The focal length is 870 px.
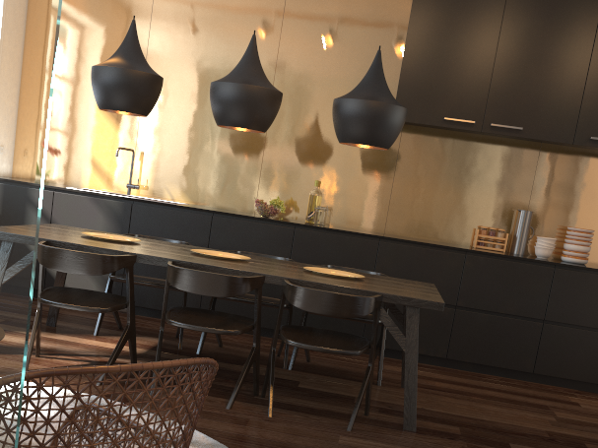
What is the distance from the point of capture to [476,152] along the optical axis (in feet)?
23.2

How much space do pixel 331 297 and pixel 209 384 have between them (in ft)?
7.05

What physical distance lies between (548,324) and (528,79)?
1.77 m

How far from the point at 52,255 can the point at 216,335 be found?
175cm

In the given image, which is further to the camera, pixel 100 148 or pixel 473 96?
pixel 100 148

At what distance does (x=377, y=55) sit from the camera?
4.95 m

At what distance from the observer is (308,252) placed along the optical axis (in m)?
6.52

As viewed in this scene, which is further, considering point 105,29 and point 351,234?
point 105,29

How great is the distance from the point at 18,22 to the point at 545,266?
230 inches

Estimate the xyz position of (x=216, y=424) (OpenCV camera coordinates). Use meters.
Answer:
(-0.38, 0.93, 3.95)

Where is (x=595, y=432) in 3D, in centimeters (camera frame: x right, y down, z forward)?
(172, 121, 504)

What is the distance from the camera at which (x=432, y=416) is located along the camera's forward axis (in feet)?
15.8

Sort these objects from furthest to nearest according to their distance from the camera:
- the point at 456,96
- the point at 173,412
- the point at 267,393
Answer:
the point at 456,96, the point at 267,393, the point at 173,412

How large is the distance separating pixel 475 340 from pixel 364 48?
2.46m

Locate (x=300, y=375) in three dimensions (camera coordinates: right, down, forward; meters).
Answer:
(0.01, 0.94, 5.36)

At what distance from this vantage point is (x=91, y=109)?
740cm

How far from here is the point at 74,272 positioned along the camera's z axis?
169 inches

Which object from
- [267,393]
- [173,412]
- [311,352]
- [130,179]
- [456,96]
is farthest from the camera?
[130,179]

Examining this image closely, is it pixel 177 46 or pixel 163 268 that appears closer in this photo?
pixel 163 268

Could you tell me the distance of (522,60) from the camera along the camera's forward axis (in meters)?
6.57

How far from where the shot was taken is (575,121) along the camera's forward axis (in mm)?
6537

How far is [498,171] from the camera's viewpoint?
7.06 m

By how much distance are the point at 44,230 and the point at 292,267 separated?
146 centimetres
